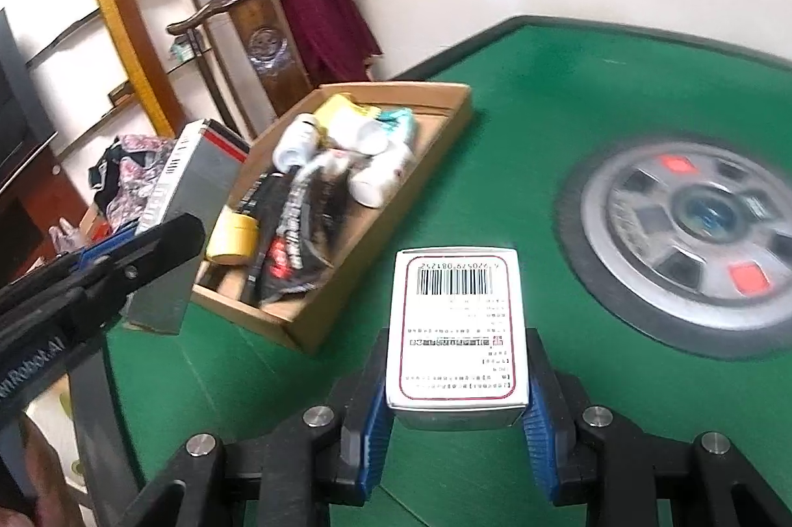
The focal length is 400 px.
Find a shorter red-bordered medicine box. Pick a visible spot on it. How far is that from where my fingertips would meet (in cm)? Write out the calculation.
Where the fingertips would meet: at (459, 353), depth ≈ 12.9 cm
Shorter red-bordered medicine box: at (457, 328), depth ≈ 9.9 cm
Forward = object depth - fingertip depth = 9.9 - 12.9 = -3.0 cm
Right of the fingertips ≈ -0.1 cm
Down from the fingertips ≈ -1.5 cm
Straight-line distance = √(forward² + right² + down²) = √((-3.0)² + (-0.1)² + (-1.5)²) = 3.4 cm
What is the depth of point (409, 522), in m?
0.149
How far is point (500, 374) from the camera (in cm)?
9.2
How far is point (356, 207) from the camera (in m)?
0.316
